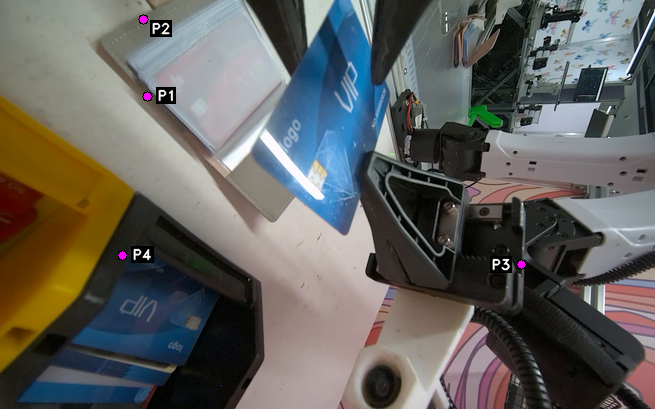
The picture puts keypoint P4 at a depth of 4.3 inches.
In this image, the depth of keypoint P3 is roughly 5.2 inches.
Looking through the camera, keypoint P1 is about 6.0 inches away.
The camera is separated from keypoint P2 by 5.6 inches.
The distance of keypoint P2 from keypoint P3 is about 10.6 inches.
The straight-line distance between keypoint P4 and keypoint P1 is 4.1 inches.
